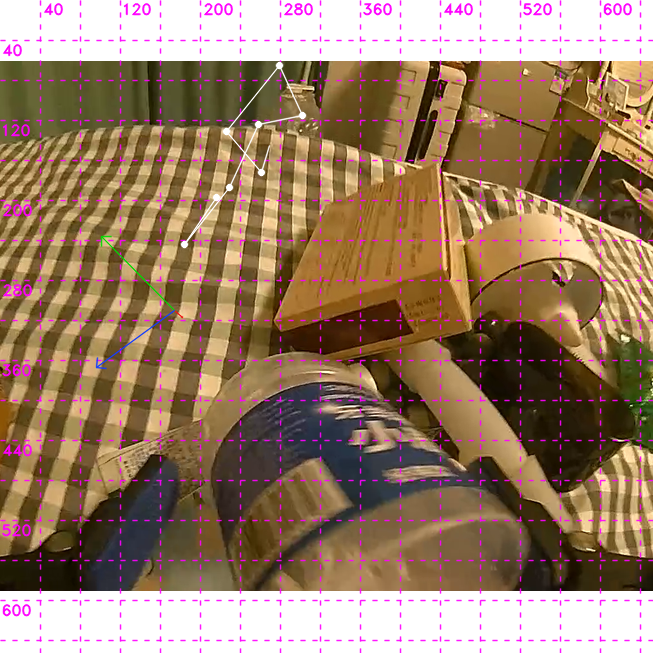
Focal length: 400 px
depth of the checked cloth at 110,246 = 201 mm.
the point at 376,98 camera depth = 1458 mm.
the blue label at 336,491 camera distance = 68 mm.
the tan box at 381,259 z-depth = 152 mm.
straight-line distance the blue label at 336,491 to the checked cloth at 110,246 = 198 mm.
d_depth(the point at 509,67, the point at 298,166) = 885 mm.
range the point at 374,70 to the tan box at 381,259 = 1753 mm.
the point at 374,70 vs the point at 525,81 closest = The point at 525,81.
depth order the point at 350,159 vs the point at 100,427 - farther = The point at 350,159.
